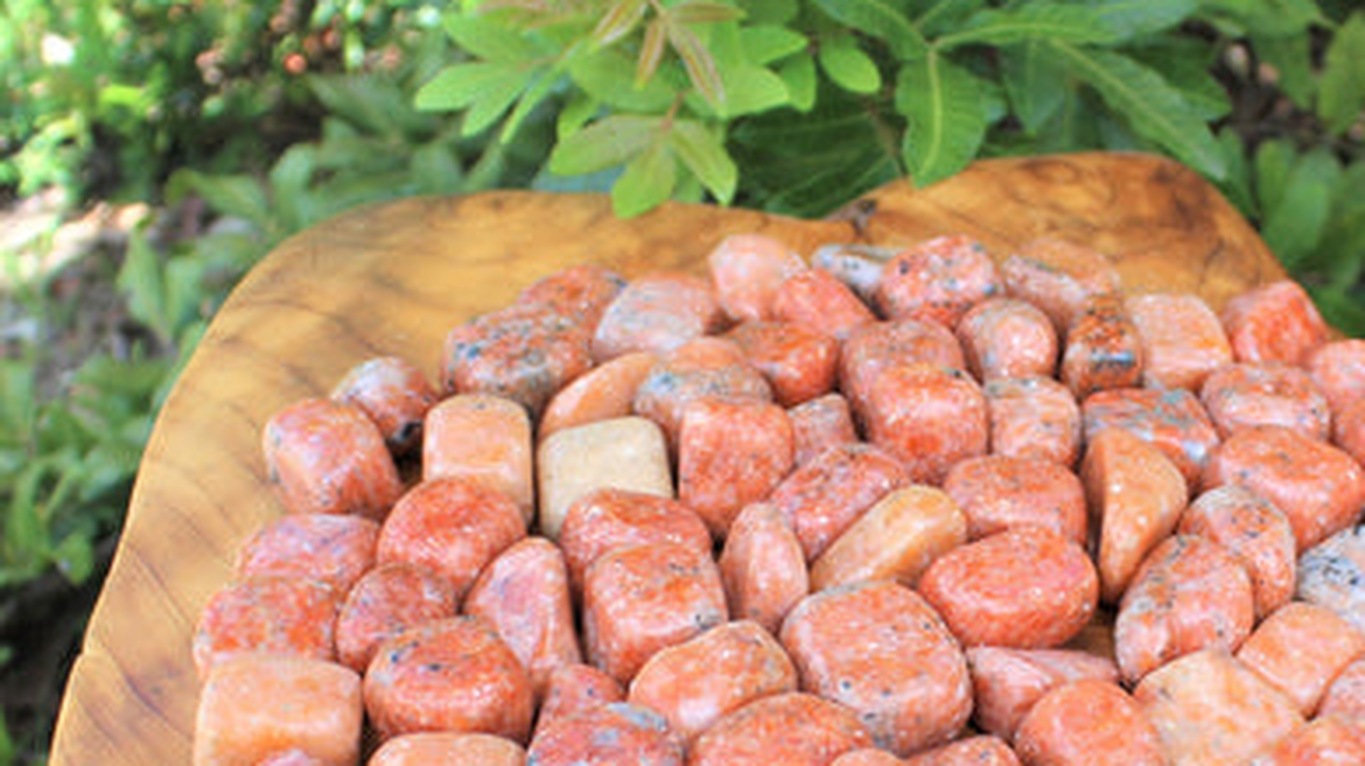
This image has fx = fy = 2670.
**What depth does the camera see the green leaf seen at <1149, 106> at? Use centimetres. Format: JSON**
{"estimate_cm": 52.6}

